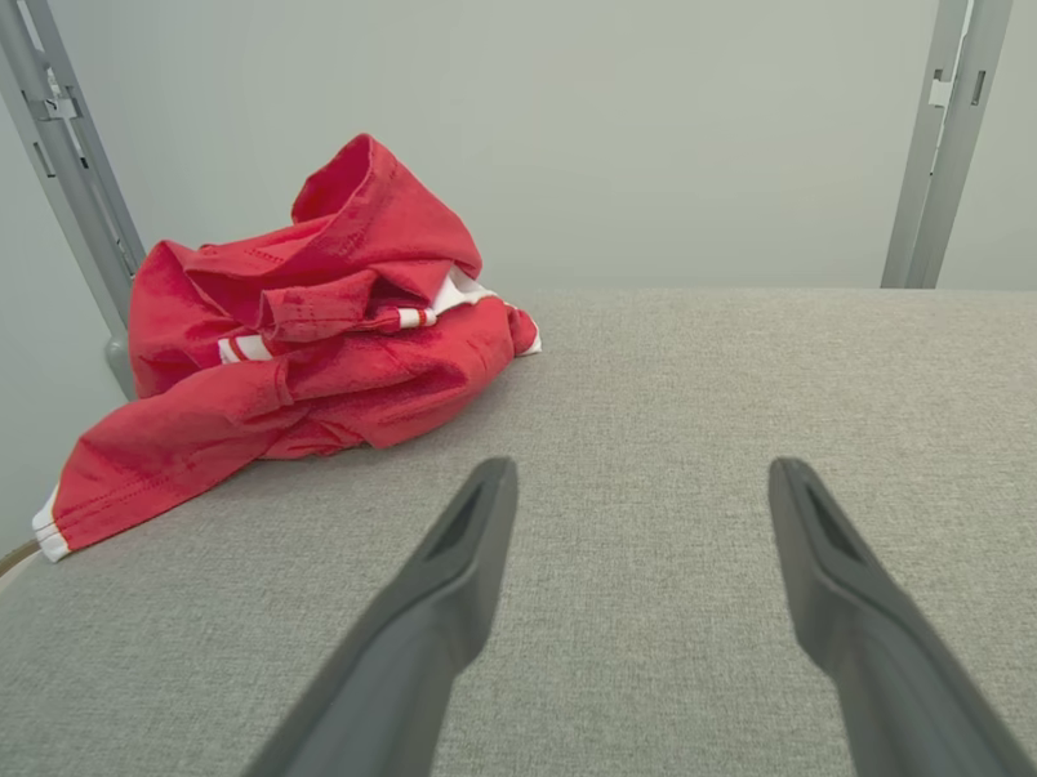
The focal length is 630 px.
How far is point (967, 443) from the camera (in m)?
0.317
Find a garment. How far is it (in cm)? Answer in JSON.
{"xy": [306, 348], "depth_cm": 27.7}
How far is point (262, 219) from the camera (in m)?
0.790
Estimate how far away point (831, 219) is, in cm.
77.4
